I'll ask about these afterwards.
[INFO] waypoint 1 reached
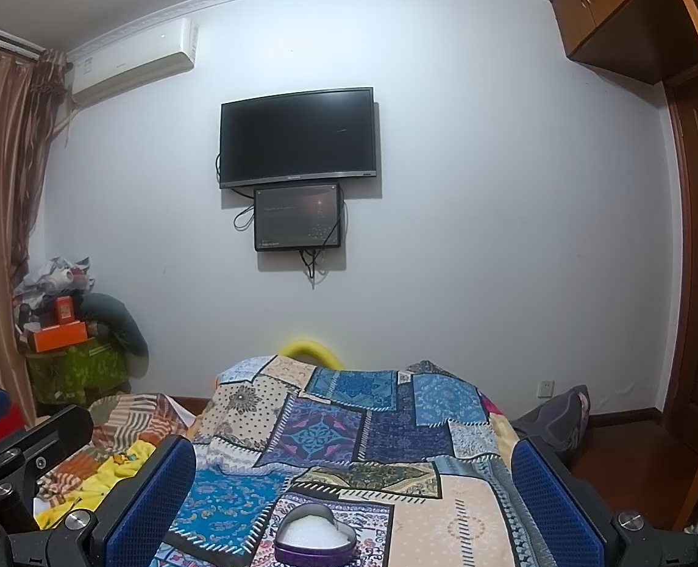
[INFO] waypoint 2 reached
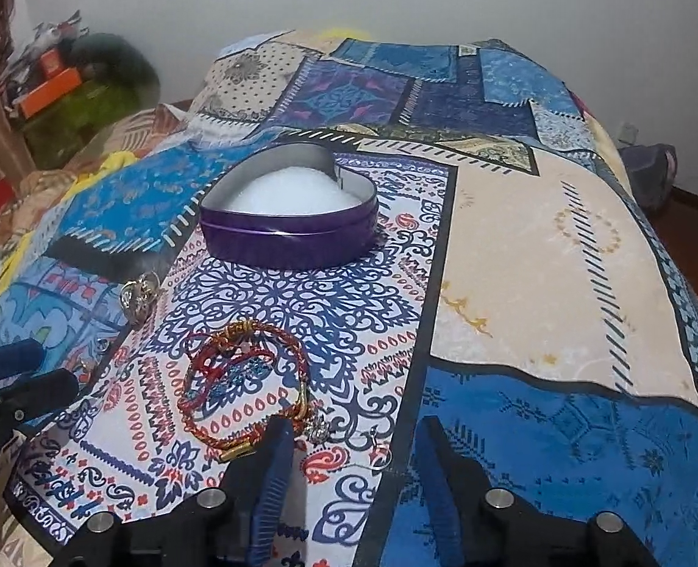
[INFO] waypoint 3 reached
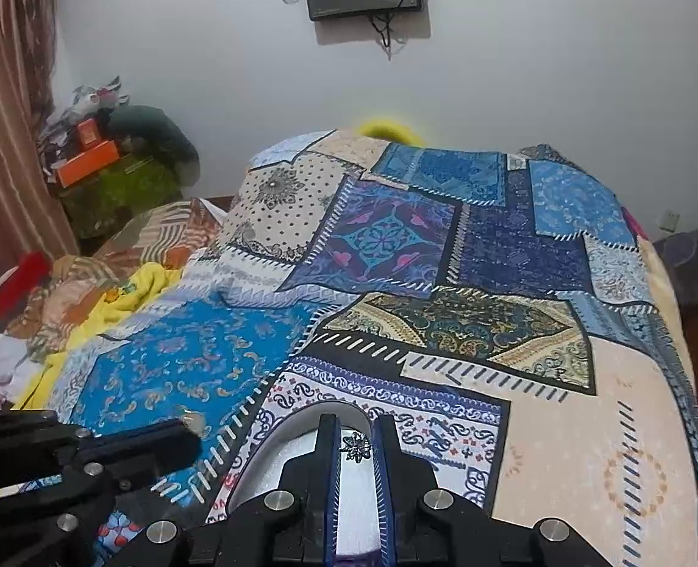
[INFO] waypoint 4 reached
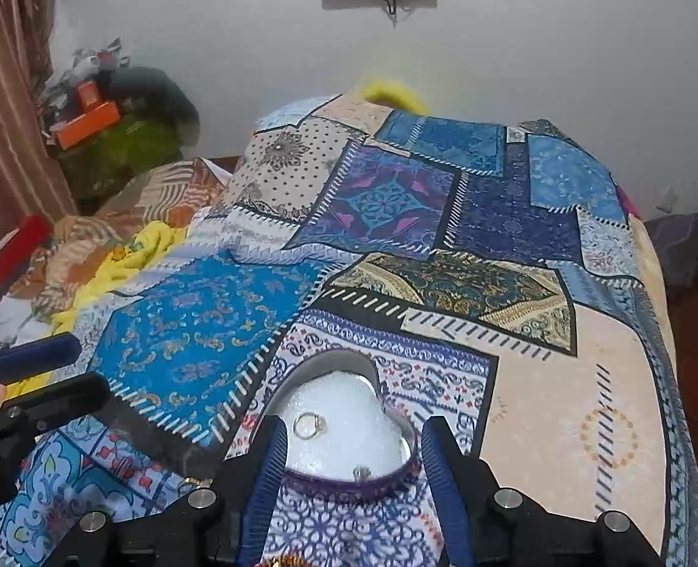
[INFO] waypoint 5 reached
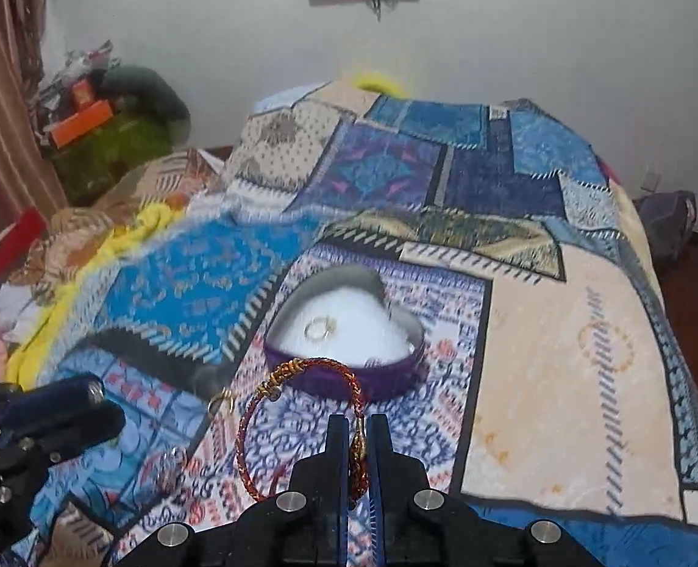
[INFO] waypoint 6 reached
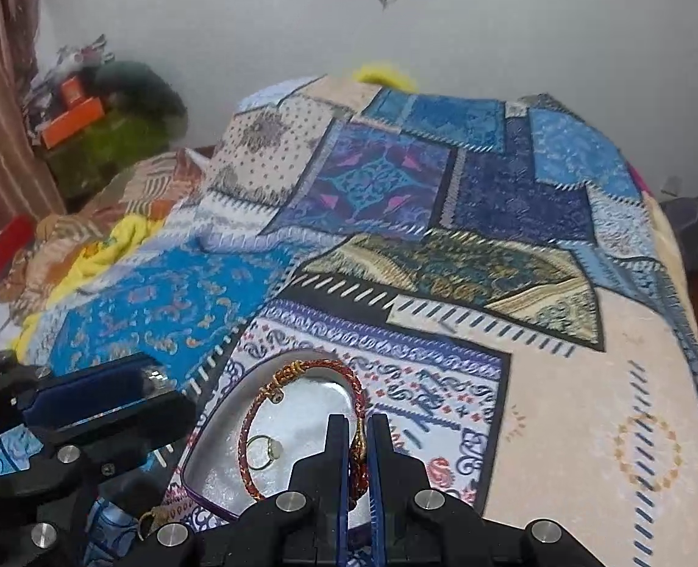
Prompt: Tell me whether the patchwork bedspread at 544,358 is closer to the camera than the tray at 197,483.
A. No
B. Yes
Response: A.

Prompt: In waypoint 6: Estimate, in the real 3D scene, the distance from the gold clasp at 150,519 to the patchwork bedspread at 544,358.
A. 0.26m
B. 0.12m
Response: A.

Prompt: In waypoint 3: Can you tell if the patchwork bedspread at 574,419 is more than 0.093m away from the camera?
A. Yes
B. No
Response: A.

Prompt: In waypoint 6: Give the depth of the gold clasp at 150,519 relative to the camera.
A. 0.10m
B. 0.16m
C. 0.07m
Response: B.

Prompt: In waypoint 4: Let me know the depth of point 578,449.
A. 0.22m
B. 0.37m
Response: A.

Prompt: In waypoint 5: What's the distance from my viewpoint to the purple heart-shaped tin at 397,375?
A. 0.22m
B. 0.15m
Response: A.

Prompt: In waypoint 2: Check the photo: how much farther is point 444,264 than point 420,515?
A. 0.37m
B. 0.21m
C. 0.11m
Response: C.

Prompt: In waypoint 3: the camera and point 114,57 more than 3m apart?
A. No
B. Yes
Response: A.

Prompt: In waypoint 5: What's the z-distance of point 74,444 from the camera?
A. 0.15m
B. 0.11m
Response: B.

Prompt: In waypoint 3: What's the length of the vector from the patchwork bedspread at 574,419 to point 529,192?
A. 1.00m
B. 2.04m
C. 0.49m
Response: C.

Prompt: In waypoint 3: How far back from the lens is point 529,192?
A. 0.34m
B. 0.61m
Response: B.

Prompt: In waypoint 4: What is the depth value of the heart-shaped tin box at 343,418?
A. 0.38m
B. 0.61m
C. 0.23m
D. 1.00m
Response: C.

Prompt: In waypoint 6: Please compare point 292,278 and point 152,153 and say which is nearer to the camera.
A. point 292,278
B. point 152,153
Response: A.

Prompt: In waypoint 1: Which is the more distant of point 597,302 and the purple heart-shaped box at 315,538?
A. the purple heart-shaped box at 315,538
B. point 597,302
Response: B.

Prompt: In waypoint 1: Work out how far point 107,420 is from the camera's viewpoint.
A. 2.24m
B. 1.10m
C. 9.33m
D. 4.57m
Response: B.

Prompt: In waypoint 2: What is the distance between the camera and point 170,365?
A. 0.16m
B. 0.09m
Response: A.

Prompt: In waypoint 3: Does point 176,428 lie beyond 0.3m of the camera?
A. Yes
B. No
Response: B.

